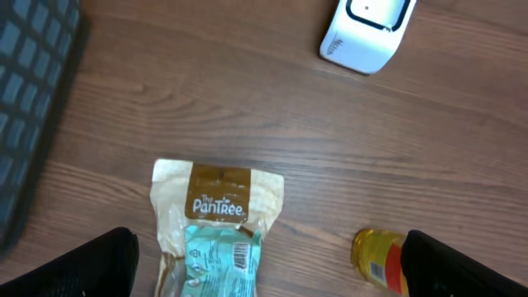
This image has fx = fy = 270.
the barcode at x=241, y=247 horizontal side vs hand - Left.
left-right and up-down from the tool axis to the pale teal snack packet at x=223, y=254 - Left: 41 mm and down: 142 mm.
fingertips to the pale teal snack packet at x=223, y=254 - 193 mm.
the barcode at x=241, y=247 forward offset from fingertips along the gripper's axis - 129 mm.
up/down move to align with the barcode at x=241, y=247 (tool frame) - Down: 136 mm.
